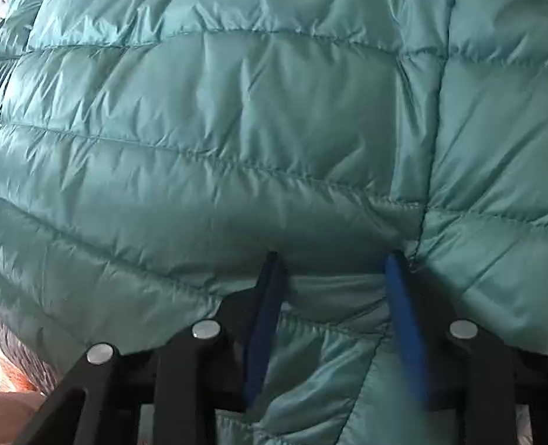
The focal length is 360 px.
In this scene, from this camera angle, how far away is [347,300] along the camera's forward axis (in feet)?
0.41

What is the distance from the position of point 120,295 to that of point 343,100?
0.12 meters

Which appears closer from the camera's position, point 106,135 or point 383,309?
point 383,309

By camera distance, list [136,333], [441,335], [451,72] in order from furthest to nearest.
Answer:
[136,333]
[451,72]
[441,335]

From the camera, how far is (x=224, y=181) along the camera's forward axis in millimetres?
135

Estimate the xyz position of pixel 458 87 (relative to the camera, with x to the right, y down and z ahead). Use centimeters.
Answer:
(6.4, -4.7, 10.8)

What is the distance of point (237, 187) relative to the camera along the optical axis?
0.13 metres

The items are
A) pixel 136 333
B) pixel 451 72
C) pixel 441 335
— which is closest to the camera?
pixel 441 335

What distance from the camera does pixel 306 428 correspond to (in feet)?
0.39

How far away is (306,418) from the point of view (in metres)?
0.12

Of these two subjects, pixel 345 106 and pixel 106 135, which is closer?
pixel 345 106

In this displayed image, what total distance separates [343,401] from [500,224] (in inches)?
3.20

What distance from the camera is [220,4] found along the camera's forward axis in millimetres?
141

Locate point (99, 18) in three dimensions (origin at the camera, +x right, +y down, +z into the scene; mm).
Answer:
(-109, -113, 170)

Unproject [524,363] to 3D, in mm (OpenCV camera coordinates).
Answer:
(56, 36, 64)

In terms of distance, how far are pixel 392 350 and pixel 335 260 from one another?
0.04 m

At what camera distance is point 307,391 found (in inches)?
4.73

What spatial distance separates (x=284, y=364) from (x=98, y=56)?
177 millimetres

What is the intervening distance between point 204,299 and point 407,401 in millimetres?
82

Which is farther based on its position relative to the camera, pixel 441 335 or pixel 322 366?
pixel 322 366

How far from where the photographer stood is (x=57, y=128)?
170 millimetres

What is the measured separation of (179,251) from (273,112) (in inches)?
2.54

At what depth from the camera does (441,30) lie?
0.11 m
